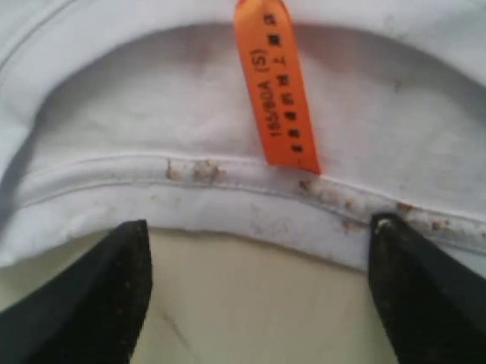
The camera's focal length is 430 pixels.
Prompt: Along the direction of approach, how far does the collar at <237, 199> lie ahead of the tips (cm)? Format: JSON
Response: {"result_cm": 1.0}

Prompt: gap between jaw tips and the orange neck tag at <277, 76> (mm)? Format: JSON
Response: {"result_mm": 49}

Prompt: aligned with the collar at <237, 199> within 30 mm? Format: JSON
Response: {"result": true}

